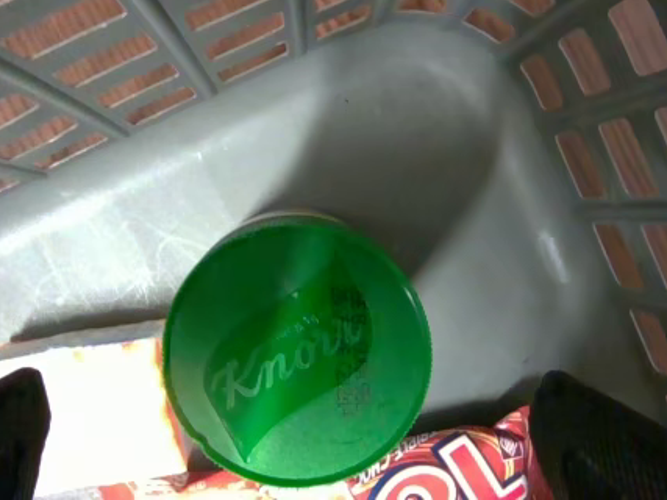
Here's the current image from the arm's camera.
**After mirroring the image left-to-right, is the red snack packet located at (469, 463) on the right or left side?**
Left

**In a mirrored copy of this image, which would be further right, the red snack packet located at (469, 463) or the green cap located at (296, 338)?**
The green cap

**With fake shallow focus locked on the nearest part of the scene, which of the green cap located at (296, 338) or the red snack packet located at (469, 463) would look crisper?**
The green cap

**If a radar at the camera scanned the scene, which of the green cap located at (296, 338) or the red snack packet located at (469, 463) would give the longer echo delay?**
The red snack packet

